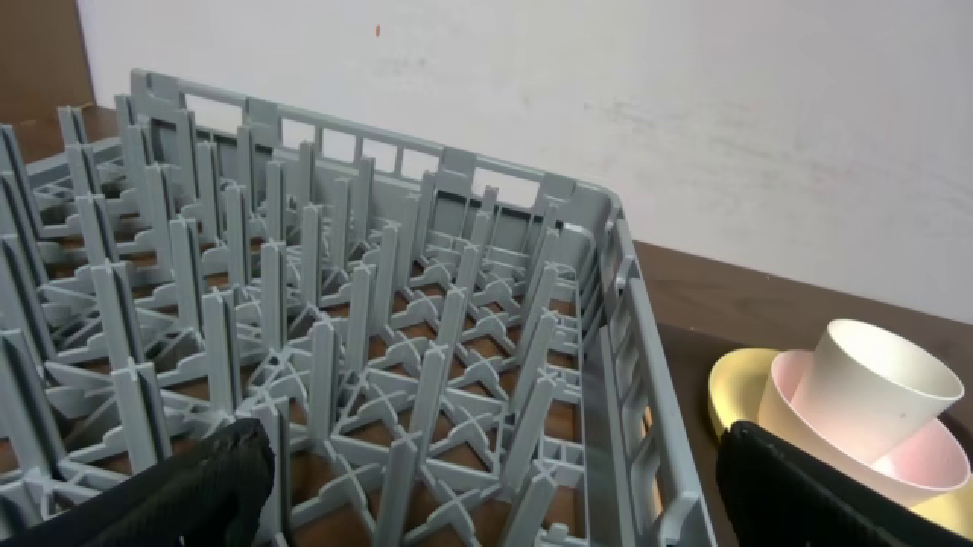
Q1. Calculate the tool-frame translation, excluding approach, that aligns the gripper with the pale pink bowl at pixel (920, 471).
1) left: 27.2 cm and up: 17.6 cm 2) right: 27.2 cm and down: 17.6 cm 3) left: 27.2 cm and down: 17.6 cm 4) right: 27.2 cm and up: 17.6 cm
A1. 2) right: 27.2 cm and down: 17.6 cm

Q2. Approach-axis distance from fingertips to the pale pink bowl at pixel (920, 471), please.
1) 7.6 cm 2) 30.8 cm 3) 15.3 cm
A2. 3) 15.3 cm

